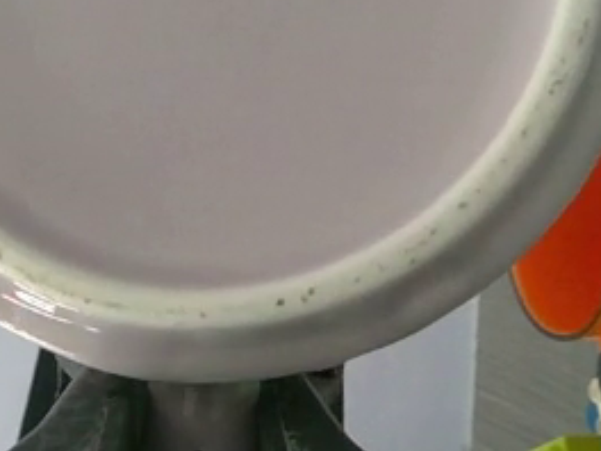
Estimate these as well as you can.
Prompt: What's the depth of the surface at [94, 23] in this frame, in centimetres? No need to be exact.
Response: 11 centimetres

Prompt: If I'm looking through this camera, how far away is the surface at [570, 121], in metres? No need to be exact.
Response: 0.11 metres

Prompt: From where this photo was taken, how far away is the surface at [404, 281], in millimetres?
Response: 104 millimetres

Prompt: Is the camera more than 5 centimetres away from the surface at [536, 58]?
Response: yes

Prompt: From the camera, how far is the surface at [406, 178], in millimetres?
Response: 106 millimetres

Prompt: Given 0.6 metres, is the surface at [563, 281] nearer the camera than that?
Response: yes

